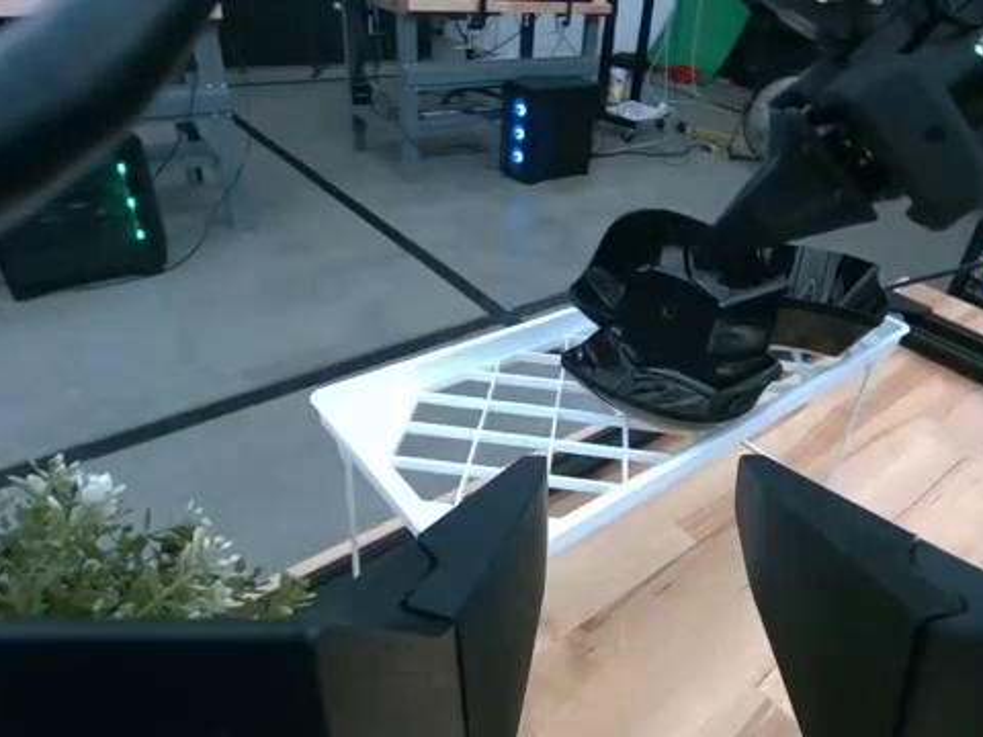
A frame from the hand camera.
Prompt: can u tell if the stacked plates near 715,359 is left or right of gripper
Response: right

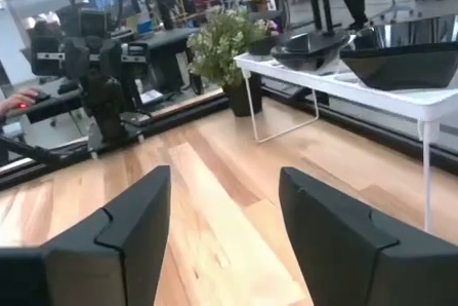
Prompt: can u tell if the tray near 440,94 is left or right of gripper
Response: right

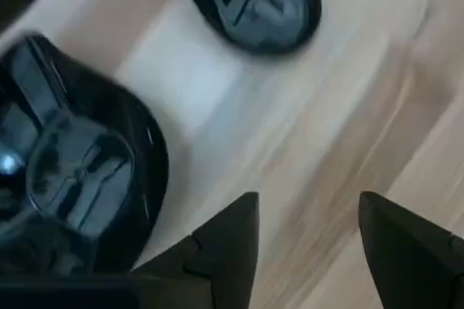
Prompt: can u tell if the plate near 46,178 is left or right of gripper
Response: left

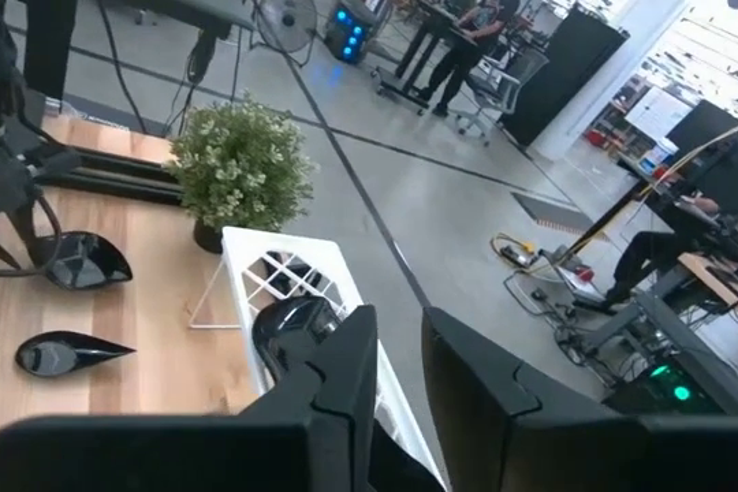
Prompt: can u tell if the white tray near 289,279 is left or right of gripper
Response: left

